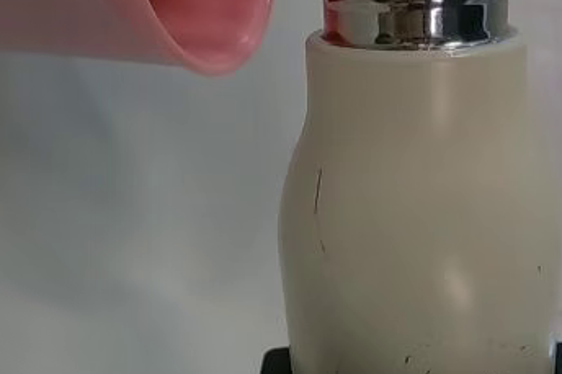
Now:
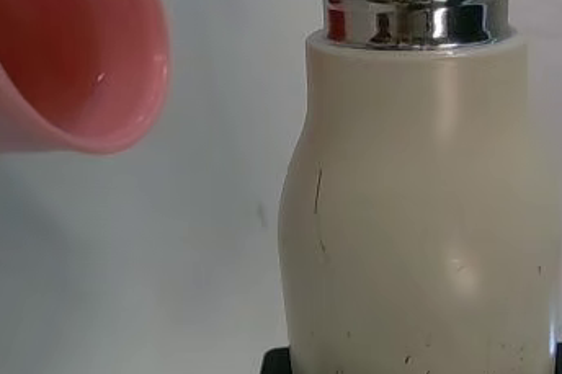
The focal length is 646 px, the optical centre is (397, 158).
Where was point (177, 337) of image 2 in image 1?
[207, 269]
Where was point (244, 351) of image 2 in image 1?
[263, 292]
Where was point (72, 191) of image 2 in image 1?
[130, 108]
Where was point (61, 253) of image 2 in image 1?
[113, 169]
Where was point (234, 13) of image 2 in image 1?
out of view
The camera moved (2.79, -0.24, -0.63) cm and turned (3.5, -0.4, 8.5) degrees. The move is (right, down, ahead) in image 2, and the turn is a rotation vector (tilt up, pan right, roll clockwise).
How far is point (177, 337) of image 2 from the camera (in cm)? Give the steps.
In image 1: (207, 269)
Lens distortion: small
With the camera's turn undone = (207, 269) rotated by (-3.5, 0.4, -8.5) degrees = (231, 337)
Parallax in x = 231 − 177 = 54 px
Pixels from centre = 231 − 397 = -166 px
Depth = (focal length × move right − pixels from centre × move ahead) / parallax = (646 × 2.79 − (-166) × (-0.63)) / 54 = (1802.34 − 104.58) / 54 = 1697.76 / 54 = 31.4 cm
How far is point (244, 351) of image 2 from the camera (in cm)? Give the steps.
In image 1: (263, 292)
Lens distortion: small
With the camera's turn undone = (263, 292) rotated by (-3.5, 0.4, -8.5) degrees = (290, 352)
Parallax in x = 290 − 244 = 46 px
Pixels from centre = 290 − 397 = -107 px
Depth = (focal length × move right − pixels from centre × move ahead) / parallax = (646 × 2.79 − (-107) × (-0.63)) / 46 = (1802.34 − 67.41) / 46 = 1734.93 / 46 = 37.7 cm
